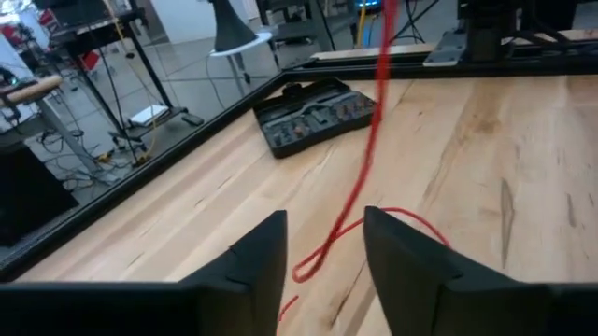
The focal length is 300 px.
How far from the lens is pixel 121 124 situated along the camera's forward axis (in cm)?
260.4

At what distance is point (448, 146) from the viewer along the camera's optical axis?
12.82 inches

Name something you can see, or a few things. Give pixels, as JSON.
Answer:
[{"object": "red wire", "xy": [371, 140]}]

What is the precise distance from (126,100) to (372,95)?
3681 mm

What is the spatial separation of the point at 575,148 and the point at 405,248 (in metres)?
0.305

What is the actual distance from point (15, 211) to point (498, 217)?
8.438ft

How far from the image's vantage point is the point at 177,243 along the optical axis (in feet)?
1.025

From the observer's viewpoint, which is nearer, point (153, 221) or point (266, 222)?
point (266, 222)

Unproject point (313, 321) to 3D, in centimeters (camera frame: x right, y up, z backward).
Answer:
(0.8, -10.4, -20.8)

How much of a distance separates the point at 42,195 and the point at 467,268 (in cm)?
259.2

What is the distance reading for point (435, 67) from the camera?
46.2 centimetres

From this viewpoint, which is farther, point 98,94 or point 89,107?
point 89,107

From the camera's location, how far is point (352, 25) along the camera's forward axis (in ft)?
9.723

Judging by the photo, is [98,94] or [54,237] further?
[98,94]

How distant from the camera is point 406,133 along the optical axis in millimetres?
367

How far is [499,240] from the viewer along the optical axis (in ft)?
0.725

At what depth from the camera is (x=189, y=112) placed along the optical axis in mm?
2890

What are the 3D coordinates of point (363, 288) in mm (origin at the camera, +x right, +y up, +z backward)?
(44, -85, -218)
